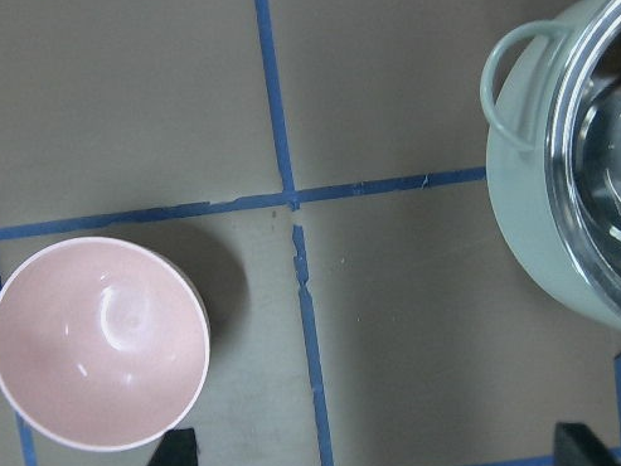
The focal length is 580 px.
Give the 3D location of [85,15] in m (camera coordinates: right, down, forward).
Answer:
(-0.175, -0.169, 0.457)

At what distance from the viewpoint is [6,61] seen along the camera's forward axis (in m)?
0.464

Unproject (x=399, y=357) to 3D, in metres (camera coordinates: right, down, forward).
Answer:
(0.074, 0.103, 0.480)

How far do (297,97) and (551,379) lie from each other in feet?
1.016

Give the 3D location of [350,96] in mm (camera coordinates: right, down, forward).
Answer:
(32, -107, 455)

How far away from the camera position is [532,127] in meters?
0.343

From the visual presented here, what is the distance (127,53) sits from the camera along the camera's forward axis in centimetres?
45.9

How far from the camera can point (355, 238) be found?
469 mm

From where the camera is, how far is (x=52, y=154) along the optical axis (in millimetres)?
472

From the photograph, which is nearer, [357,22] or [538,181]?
[538,181]

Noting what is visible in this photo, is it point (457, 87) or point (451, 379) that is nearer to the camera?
point (457, 87)

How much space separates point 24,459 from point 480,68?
0.501m

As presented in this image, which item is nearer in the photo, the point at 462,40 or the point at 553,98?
the point at 553,98

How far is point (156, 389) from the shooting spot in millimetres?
448

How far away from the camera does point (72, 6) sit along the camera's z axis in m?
0.456

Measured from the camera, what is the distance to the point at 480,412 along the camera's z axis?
0.483 metres

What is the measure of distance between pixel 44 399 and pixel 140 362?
7.2 cm

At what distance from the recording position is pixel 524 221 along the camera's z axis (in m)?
0.382

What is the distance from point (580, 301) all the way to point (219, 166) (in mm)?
281

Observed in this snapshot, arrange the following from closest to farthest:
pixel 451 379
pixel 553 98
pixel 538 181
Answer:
pixel 553 98
pixel 538 181
pixel 451 379

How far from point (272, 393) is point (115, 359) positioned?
130mm

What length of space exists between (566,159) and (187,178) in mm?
282

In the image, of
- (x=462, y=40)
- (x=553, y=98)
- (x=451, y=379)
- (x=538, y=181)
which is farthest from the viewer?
(x=451, y=379)
